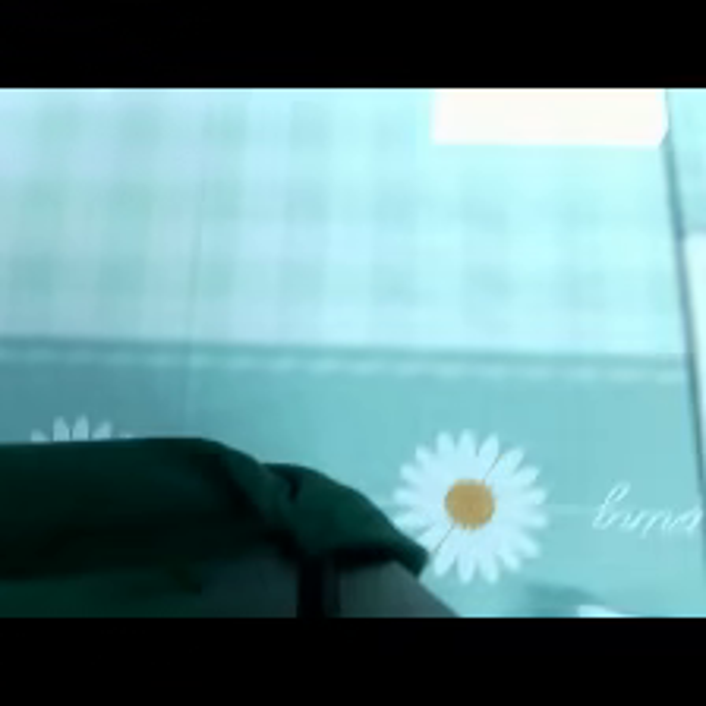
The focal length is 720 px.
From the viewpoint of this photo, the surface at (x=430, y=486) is 0.564 meters away.
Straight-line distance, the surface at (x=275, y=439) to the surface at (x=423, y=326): 0.155 meters.
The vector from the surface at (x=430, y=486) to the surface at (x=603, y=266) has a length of 0.243 meters.
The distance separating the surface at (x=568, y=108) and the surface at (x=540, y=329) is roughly 0.215 meters.
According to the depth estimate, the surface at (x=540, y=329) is 0.597 meters from the camera.
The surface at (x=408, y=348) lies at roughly 0.596 meters from the camera.
